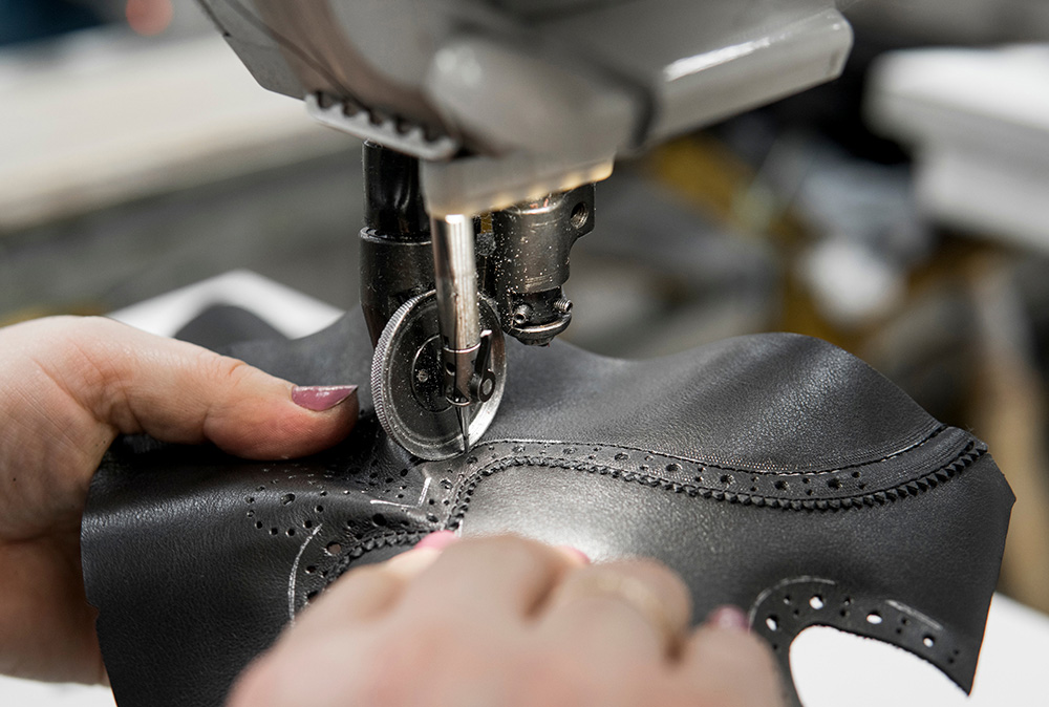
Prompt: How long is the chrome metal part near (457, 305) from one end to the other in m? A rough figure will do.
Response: 0.04

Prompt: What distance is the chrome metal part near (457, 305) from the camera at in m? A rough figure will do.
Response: 0.29

